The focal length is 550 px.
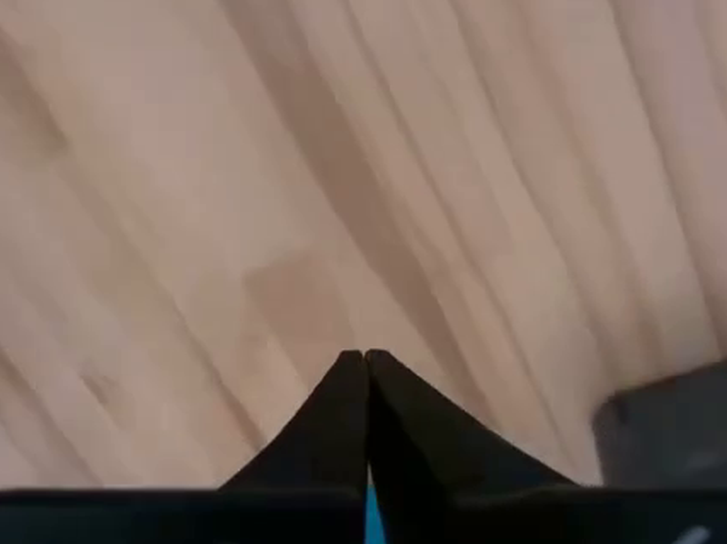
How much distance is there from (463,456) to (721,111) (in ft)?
0.793

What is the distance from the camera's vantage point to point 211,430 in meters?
0.350

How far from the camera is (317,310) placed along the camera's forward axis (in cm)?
30.4

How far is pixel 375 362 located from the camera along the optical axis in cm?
10.0

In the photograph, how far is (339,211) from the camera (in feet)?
0.918

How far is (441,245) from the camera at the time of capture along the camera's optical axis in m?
0.281

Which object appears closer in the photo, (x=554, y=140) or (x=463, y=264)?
(x=554, y=140)

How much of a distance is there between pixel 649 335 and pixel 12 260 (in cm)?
35.7

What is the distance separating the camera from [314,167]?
0.272 metres

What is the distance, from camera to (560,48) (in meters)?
0.240

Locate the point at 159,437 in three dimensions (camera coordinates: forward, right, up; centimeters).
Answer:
(35.7, -13.7, -11.1)

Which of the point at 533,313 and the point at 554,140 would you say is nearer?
the point at 554,140

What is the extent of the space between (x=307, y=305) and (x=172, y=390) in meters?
0.112

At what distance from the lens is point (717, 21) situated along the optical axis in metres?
0.230

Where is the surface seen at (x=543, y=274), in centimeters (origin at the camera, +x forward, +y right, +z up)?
(28.1, 8.8, -0.1)

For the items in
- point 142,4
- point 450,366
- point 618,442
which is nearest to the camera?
point 142,4

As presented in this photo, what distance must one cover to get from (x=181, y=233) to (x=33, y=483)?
0.254 m

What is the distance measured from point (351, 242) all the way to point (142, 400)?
0.179 m

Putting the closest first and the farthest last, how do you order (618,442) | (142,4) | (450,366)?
(142,4)
(618,442)
(450,366)

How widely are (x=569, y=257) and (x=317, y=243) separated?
124 mm

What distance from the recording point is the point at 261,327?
0.313m

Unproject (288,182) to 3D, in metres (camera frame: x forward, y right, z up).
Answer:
(0.276, -0.038, 0.045)

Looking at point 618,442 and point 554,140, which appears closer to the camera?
point 554,140
